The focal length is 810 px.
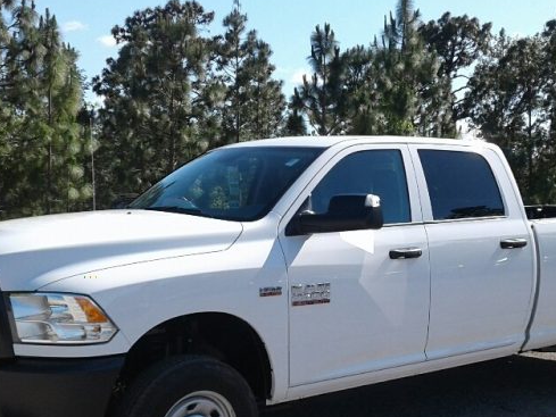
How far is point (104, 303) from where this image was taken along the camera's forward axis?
3.86 metres

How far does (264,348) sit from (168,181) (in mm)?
1672

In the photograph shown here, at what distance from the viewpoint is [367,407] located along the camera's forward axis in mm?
6106

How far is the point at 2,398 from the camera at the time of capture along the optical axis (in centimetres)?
380

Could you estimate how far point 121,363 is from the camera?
3.90 m

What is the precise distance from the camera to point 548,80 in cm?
5503

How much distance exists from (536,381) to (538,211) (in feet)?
5.49

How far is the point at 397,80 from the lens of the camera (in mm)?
40470

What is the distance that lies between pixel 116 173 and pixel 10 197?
467 inches

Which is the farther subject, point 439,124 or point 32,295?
point 439,124

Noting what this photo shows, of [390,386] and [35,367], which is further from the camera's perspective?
[390,386]

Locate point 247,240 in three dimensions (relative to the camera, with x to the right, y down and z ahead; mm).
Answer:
(-166, 173, 4427)

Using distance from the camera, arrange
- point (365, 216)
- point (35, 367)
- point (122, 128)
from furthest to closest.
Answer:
point (122, 128) > point (365, 216) > point (35, 367)

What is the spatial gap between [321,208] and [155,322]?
1.33 m

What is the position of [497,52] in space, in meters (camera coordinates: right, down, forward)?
(17.48, -12.41, 64.19)

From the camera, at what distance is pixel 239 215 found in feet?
15.5

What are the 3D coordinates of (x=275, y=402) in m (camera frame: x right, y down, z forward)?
(-0.01, 1.09, 4.55)

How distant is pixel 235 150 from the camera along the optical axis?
18.2 feet

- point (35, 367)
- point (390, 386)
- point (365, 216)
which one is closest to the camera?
point (35, 367)

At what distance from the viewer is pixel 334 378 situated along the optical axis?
4.71 m

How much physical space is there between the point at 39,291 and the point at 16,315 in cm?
16

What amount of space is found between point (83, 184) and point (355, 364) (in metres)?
32.2
